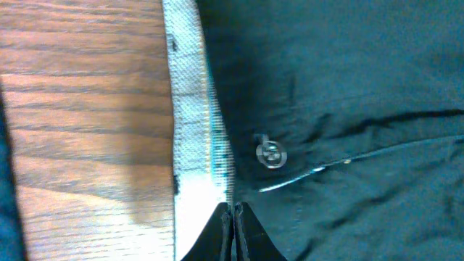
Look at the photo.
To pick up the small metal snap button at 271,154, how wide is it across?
1.8 cm

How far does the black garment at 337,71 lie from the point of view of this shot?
14.4 cm

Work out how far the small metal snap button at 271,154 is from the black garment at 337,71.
6.7 cm

